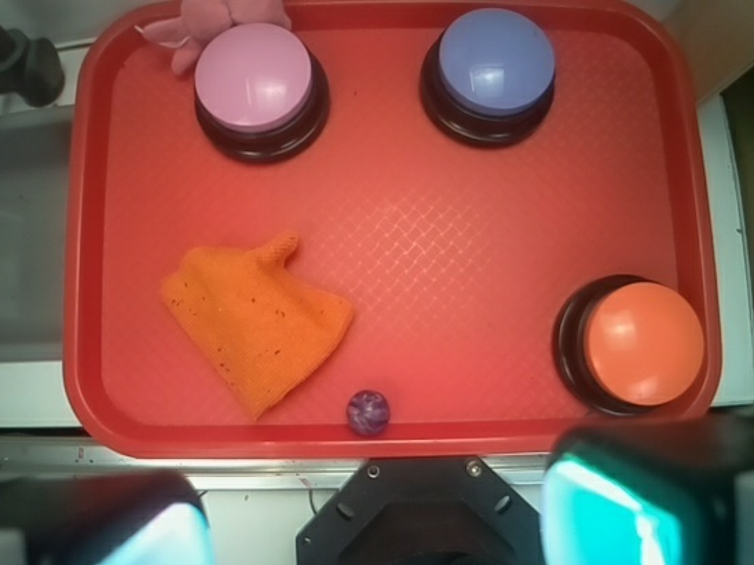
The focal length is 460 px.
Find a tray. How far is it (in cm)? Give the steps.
Pixel: (456, 246)
Edge pixels: (69, 231), (709, 227)
Apparent size = sqrt((709 - 69)^2 + (231 - 227)^2) = 640 px
Real size ≈ 40.3 cm
Depth = focal length * real size / apparent size = 460 * 40.3 / 640 = 29.0 cm
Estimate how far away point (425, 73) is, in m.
0.282
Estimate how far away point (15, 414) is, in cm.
27.8
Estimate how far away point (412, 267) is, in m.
0.289
